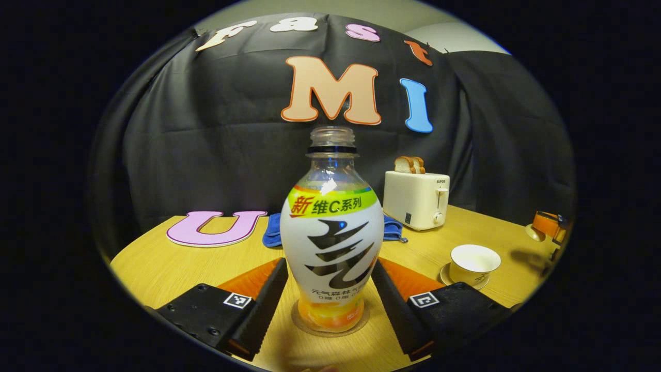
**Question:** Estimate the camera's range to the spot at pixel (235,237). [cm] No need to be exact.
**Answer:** The spot at pixel (235,237) sits about 36 cm away.

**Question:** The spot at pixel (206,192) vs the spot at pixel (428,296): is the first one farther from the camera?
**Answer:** Yes

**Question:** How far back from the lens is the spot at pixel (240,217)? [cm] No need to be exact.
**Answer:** Roughly 52 cm.

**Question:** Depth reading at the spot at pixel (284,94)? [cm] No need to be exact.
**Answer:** Depth: 49 cm.

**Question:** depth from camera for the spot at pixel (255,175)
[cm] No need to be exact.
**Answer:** It's 56 cm away.

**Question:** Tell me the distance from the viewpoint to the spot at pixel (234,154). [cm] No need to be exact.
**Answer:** 52 cm, roughly.

